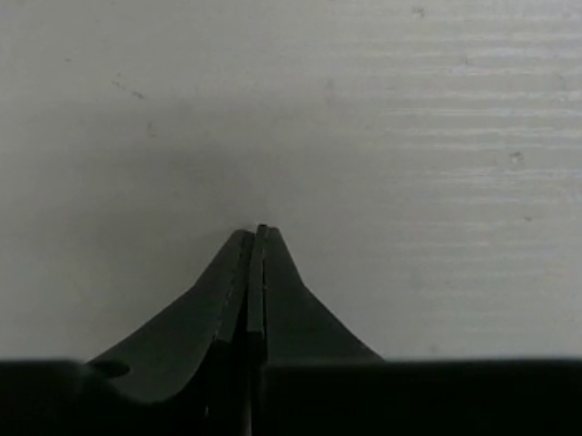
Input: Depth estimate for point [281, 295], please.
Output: roughly 4.1 in
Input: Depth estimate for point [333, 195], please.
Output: roughly 6.1 in
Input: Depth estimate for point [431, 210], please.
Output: roughly 6.0 in
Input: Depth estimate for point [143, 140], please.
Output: roughly 6.0 in
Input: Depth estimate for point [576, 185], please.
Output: roughly 5.9 in
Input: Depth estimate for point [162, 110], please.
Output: roughly 5.9 in
